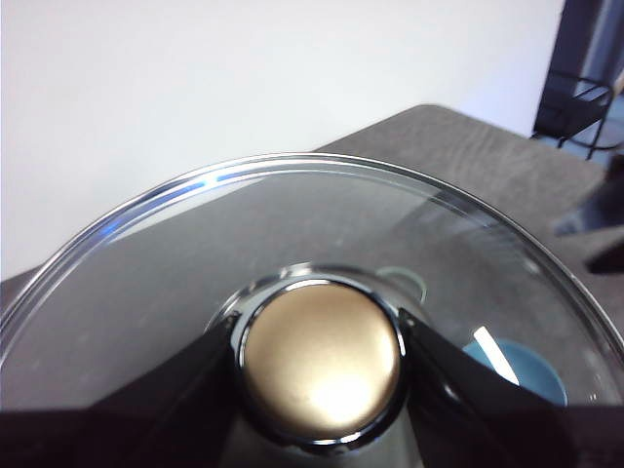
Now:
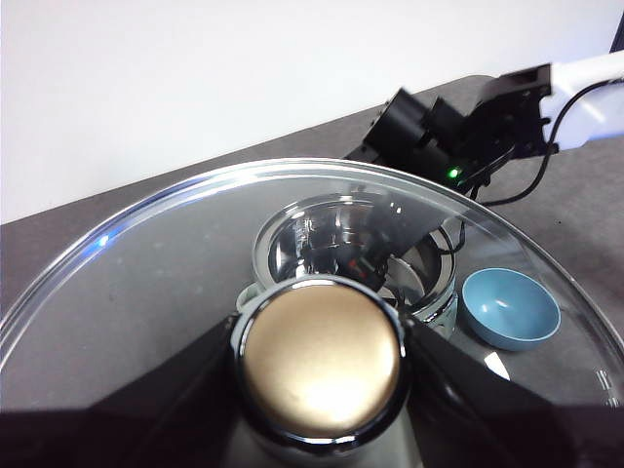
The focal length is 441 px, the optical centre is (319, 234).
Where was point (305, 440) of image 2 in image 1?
moved
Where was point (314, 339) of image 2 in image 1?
moved
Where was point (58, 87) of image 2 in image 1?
out of view
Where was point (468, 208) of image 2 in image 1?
moved
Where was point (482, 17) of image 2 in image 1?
[427, 47]
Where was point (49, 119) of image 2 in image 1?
out of view
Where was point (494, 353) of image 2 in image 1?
hidden
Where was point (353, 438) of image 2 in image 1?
moved
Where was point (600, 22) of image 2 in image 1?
[540, 42]
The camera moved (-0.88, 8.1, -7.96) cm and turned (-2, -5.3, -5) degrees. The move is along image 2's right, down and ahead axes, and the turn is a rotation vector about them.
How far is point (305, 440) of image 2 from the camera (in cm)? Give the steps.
In image 1: it moved, so can't triangulate
Depth ≈ 8.9 cm
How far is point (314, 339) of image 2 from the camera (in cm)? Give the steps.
In image 1: it moved, so can't triangulate
Depth ≈ 10.0 cm
